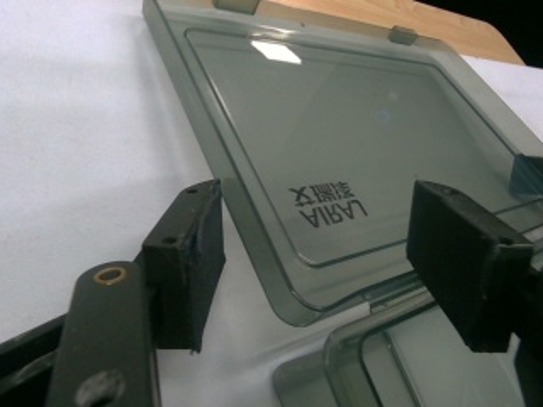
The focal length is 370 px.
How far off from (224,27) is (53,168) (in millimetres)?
104

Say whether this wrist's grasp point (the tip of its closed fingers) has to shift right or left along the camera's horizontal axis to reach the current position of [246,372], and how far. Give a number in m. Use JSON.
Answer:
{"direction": "left", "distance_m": 0.019}

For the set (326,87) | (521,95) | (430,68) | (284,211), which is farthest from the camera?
(521,95)

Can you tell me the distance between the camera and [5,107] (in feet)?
0.35

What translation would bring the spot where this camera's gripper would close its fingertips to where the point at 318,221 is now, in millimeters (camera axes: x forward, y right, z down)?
(13, 3, 4)

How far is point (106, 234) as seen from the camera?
4.01 inches

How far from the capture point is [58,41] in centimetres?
12.5

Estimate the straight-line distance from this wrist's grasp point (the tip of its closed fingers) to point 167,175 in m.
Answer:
0.05

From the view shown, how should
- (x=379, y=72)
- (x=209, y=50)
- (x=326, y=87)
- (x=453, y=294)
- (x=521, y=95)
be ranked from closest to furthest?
(x=453, y=294), (x=209, y=50), (x=326, y=87), (x=379, y=72), (x=521, y=95)

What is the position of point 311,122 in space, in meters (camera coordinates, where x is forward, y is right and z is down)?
(0.161, 0.018, -0.035)

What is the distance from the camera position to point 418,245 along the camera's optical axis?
8.8 cm

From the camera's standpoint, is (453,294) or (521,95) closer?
(453,294)

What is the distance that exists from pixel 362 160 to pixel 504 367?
0.10 meters

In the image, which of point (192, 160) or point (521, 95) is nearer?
point (192, 160)

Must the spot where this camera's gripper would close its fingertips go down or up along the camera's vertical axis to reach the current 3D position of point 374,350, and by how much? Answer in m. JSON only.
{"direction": "down", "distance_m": 0.044}

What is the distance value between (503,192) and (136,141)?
0.626 ft

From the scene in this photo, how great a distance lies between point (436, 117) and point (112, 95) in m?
0.18

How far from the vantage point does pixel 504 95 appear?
30.4 cm

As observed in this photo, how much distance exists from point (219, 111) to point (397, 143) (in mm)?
96

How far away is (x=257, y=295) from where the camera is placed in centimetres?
11.2

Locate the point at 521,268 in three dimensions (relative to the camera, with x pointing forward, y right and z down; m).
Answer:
(0.062, 0.043, 0.011)

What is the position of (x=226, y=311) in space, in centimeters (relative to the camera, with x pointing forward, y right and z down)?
(10.7, -1.3, 3.1)

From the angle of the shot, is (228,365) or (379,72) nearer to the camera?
(228,365)

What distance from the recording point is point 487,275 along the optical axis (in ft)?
0.21

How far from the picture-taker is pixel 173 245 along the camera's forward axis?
2.52 inches

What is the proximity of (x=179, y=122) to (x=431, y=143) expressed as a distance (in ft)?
0.45

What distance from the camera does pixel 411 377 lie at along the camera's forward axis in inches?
4.75
